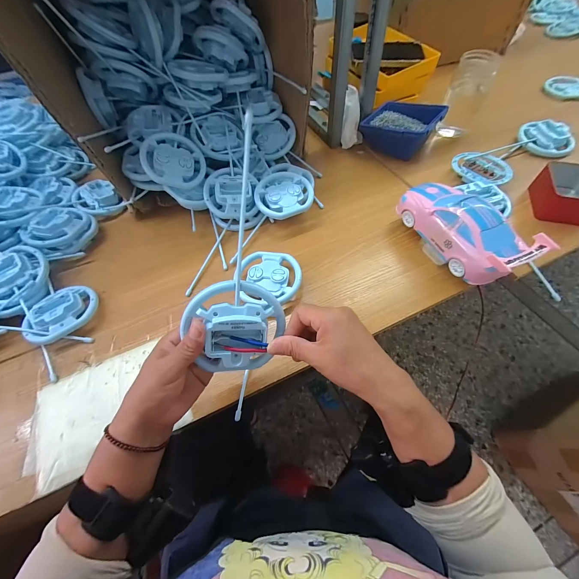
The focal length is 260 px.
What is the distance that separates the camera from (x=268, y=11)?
502 mm

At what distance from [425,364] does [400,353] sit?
0.101m

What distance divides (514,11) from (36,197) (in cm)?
122.3

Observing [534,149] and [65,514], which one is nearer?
[65,514]

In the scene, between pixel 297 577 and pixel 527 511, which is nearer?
pixel 297 577

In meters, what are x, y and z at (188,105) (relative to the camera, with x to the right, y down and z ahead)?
(-0.180, -0.327, 0.477)

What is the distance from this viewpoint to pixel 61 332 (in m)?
0.402

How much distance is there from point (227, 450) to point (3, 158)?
733 mm

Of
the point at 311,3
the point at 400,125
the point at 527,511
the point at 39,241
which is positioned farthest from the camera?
the point at 527,511

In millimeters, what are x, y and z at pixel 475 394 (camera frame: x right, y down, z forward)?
(697, 395, 980)

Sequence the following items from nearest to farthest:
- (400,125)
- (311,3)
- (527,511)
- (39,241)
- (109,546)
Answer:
(109,546) → (311,3) → (39,241) → (400,125) → (527,511)

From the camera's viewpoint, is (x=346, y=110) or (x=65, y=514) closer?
(x=65, y=514)

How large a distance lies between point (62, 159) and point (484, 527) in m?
0.910

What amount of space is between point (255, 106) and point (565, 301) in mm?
1373

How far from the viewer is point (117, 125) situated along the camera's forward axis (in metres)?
0.550

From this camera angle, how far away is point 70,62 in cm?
45.3

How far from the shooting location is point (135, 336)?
42.1cm

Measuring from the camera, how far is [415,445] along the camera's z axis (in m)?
0.227

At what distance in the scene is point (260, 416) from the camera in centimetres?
104.2

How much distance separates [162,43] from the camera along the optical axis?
467 millimetres

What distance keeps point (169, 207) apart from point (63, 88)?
22.2cm

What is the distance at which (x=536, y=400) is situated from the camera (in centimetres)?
94.3

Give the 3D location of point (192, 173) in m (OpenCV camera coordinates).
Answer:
(-0.178, -0.213, 0.490)
